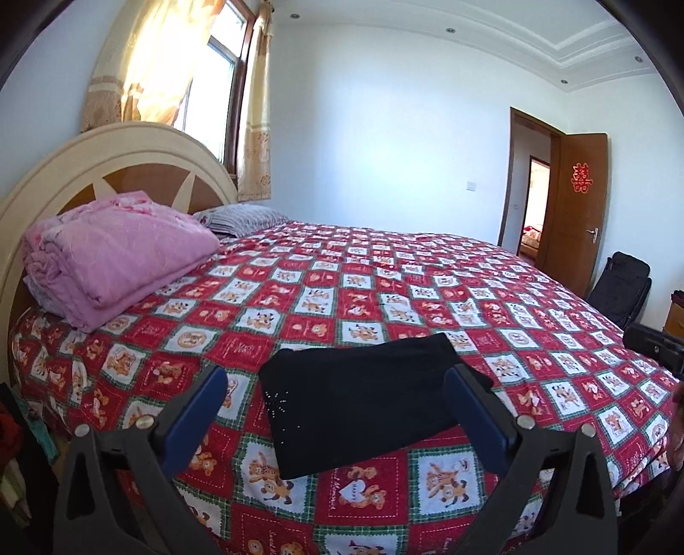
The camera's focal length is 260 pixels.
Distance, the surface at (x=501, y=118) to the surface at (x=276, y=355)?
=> about 10.0 feet
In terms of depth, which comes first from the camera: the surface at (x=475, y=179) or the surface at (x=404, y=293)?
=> the surface at (x=404, y=293)
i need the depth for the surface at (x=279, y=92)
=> about 6.5 feet
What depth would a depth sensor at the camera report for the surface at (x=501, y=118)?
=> about 6.1 feet
